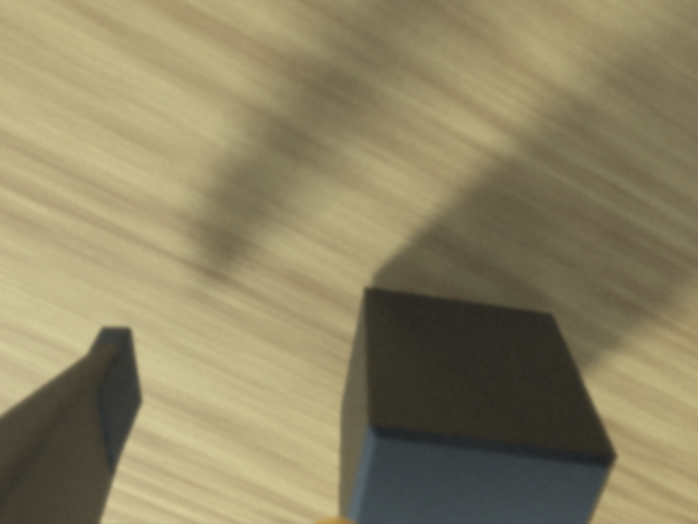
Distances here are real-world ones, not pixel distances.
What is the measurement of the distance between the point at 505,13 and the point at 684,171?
0.040m

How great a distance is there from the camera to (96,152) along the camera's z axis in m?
0.124

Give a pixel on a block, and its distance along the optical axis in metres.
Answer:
(466, 420), 0.104 metres

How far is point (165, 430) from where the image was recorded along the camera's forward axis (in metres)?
0.150

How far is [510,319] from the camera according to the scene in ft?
0.430

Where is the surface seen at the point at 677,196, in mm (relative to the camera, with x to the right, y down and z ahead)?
(55, -11, 127)

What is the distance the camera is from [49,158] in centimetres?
12.4

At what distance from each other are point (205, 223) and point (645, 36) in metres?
0.076

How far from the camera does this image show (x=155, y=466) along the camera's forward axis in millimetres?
154

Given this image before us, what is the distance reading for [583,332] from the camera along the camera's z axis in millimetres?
139

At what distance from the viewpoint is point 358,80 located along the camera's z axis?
118mm

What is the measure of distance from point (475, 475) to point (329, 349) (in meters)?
0.046

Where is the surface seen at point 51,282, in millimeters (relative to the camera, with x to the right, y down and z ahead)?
(-53, 4, 135)

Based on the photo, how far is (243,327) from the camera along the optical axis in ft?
0.455

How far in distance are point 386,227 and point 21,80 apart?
0.063 metres
